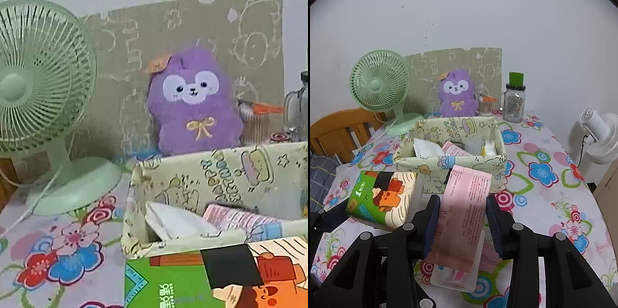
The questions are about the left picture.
Nearer to camera: the spot at pixel (x=42, y=200), or the cream fabric box at (x=257, y=174)? Answer in a sentence.
=> The cream fabric box at (x=257, y=174) is in front.
Nearer to camera: the spot at pixel (x=88, y=261), or the spot at pixel (x=131, y=295)? Answer in a sentence.
=> The spot at pixel (x=131, y=295) is in front.
Nearer to camera: the spot at pixel (x=278, y=193), or the spot at pixel (x=73, y=159)? Answer in a sentence.
=> The spot at pixel (x=278, y=193) is in front.
Nearer to camera: the spot at pixel (x=20, y=124), or the spot at pixel (x=198, y=279)? Answer in a sentence.
=> The spot at pixel (x=198, y=279) is in front.
Based on this photo, what's the distance between the spot at pixel (x=88, y=261) and the cream fabric box at (x=257, y=174)? Tell me briefly.
=> Approximately 224 millimetres.
